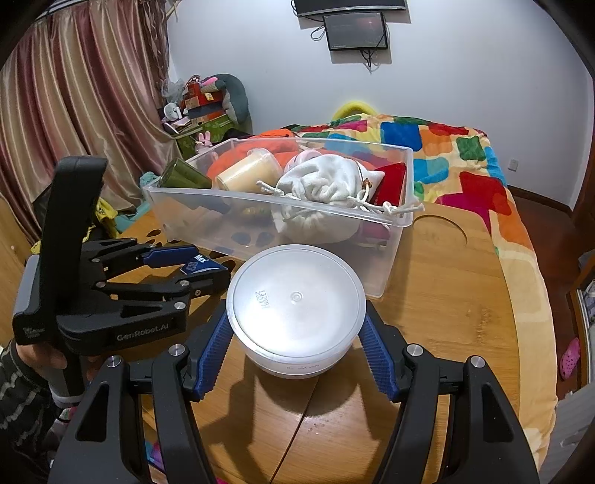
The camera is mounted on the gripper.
camera to pixel (385, 91) distance pls
Reply in plain English. -> Pixel (385, 91) lies at roughly 1233 millimeters from the camera.
I'd like to know which is nearer the camera: pixel (315, 162) or pixel (300, 412). Reply in plain English. -> Of the two, pixel (315, 162) and pixel (300, 412), the one nearest the camera is pixel (300, 412).
From pixel (190, 171), how far is pixel (368, 374)? Reply in plain English. -> The segment joining pixel (190, 171) and pixel (368, 374) has a length of 247 millimeters.
Is pixel (368, 374) set back farther from the camera than pixel (190, 171)? Write 1 for yes and 0 for no. -> 0
Distance of pixel (315, 162) relative to pixel (221, 124)? Reply in plain English. -> The estimated distance from pixel (315, 162) to pixel (221, 124) is 1765 millimeters.
Does pixel (221, 124) appear closer to the camera than pixel (404, 114) in this picture? Write 1 for yes and 0 for no. -> 0
how far pixel (404, 114) from pixel (300, 412)
Reply in plain English. -> Pixel (300, 412) lies at a distance from pixel (404, 114) of about 1762 millimeters.
